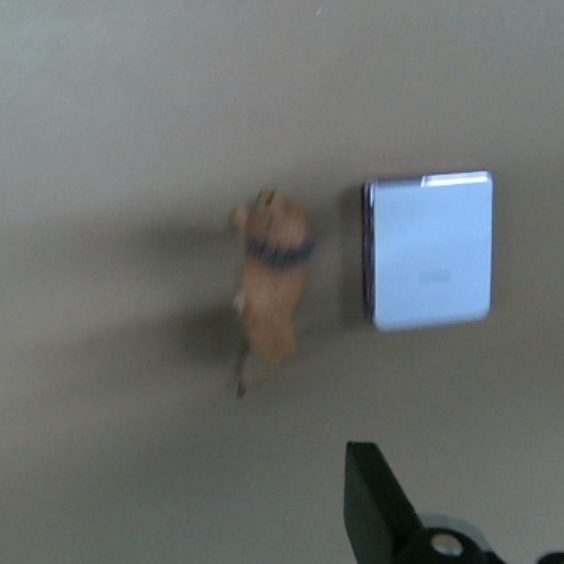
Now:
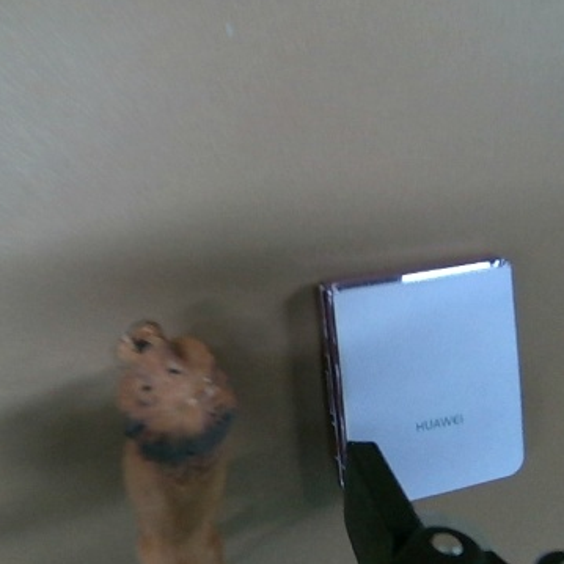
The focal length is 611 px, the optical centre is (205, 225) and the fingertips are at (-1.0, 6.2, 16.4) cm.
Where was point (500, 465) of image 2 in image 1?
[473, 312]
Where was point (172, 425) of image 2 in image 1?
[284, 245]
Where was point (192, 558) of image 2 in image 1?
[280, 329]
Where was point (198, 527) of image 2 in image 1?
[286, 310]
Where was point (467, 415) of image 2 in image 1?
[454, 275]
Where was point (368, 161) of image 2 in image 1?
[404, 103]
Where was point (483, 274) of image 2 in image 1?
[472, 185]
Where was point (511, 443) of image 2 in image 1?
[482, 297]
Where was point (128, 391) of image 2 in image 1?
[259, 226]
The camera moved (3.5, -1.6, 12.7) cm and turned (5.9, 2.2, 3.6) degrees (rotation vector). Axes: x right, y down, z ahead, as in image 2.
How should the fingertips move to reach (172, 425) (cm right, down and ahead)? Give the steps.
Same point in image 1: (284, 245)
Lens distortion: small
Corrected for the turn = (284, 245) rotated by (-5.9, -2.2, -3.6) degrees = (264, 304)
Shift in y = 304 - 425 = -121 px
Pixels from centre = 304 - 225 = 79 px
Depth = (focal length * move down - pixels from centre * move ahead) / shift = (611 * (-1.6) - 79 * 12.7) / (-121) = (-977.6 - 1003.3) / (-121) = -1980.9 / (-121) = 16.4 cm
Right of the camera = (x - centre x) * depth / focal length = (172 - 205) * 16.4 / 611 = -0.9 cm
Down from the camera = (y - centre y) * depth / focal length = (425 - 225) * 16.4 / 611 = 5.4 cm
From the fingertips = (right, down, depth) - fingertips = (-0.9, 5.4, 16.4) - (-1.0, 6.2, 16.4) = (0.1, -0.8, 0.0) cm
Between the fingers? yes
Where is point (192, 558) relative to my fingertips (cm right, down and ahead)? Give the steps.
Same point in image 1: (280, 329)
Lens distortion: small
Corrected for the turn = (280, 329) rotated by (-5.9, -2.2, -3.6) degrees = (266, 390)
Shift in y = 390 - 558 = -168 px
Pixels from centre = 390 - 225 = 165 px
Depth = (focal length * move down - pixels from centre * move ahead) / shift = (611 * (-1.6) - 165 * 12.7) / (-168) = (-977.6 - 2095.5) / (-168) = -3073.1 / (-168) = 18.3 cm
Right of the camera = (x - centre x) * depth / focal length = (192 - 205) * 18.3 / 611 = -0.4 cm
Down from the camera = (y - centre y) * depth / focal length = (558 - 225) * 18.3 / 611 = 10.0 cm
From the fingertips = (right, down, depth) - fingertips = (-0.4, 10.0, 18.3) - (-1.0, 6.2, 16.4) = (0.6, 3.8, 1.9) cm
Between the fingers? no
